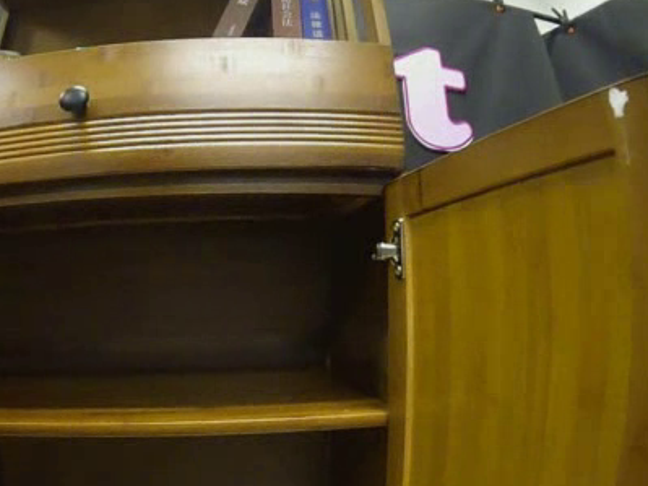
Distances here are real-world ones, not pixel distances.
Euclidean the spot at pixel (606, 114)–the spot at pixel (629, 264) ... 8.4 cm
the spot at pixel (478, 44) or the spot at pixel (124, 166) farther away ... the spot at pixel (478, 44)
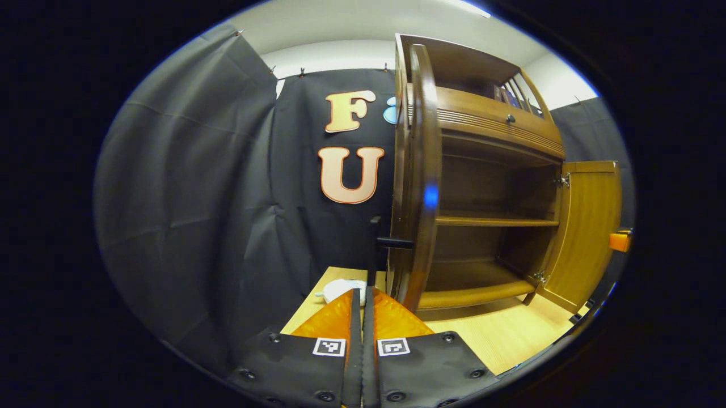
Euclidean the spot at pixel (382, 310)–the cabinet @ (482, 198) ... 76.5 cm
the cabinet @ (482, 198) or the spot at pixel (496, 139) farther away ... the cabinet @ (482, 198)
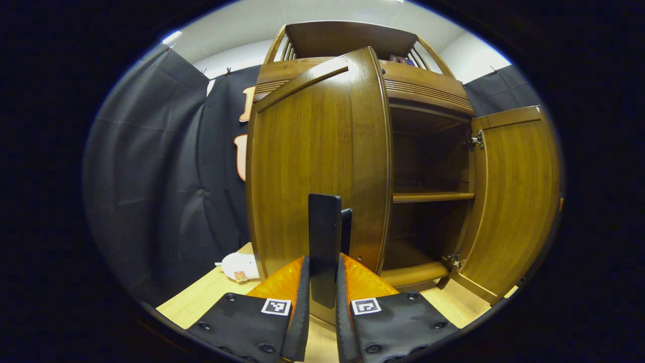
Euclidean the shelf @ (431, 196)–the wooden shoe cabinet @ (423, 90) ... 28.3 cm
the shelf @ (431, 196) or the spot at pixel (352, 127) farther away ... the shelf @ (431, 196)
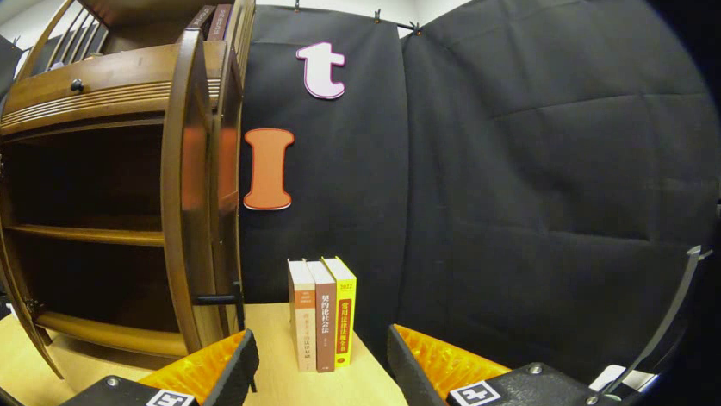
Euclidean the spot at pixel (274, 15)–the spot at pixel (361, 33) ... 41.8 cm
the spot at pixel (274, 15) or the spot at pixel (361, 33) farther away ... the spot at pixel (361, 33)
